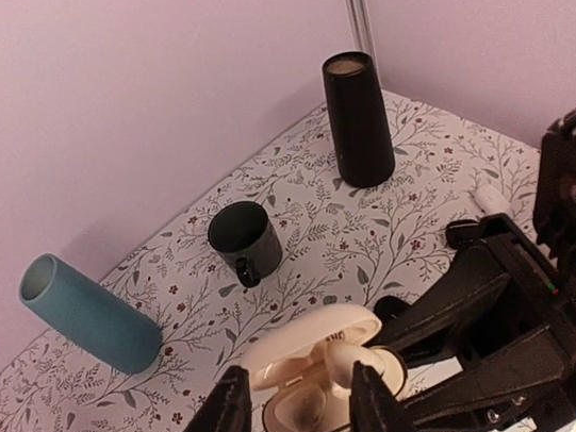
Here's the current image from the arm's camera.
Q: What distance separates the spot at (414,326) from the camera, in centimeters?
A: 12.6cm
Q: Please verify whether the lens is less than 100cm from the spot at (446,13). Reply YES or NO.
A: YES
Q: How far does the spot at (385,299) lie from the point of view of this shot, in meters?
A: 0.443m
